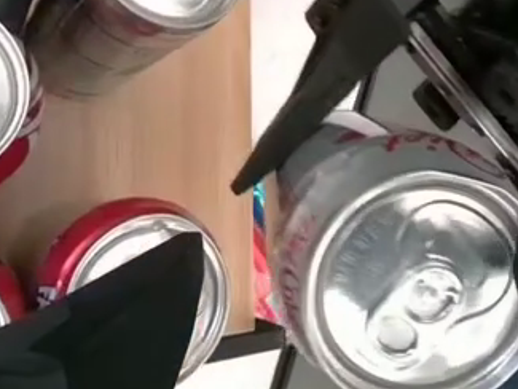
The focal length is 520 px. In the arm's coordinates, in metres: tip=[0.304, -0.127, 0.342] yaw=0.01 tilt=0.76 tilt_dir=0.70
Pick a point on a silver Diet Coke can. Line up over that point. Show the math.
Silver Diet Coke can: pixel (408, 219)
Going straight down, the gripper lands at: (356, 252)
Gap right in the image: about 0.010 m
Gap up in the image: about 0.007 m
Image right, in the arm's axes = (cos(yaw), sin(yaw)) = (cos(0.01), sin(0.01)) = (1.000, 0.010)
Image up, in the arm's axes = (-sin(yaw), cos(yaw)) = (-0.010, 1.000)
Move = gap right * image right + gap up * image up = 0.010 * (1.000, 0.010) + 0.007 * (-0.010, 1.000) = (0.010, 0.007) m
New position = tip + move = (0.304, -0.127) + (0.010, 0.007) = (0.314, -0.120) m
Length of the move = sqrt(0.010^2 + 0.007^2) = 0.012 m
Lined up before moving (within 0.02 m)? 0.012 < 0.02, so yes
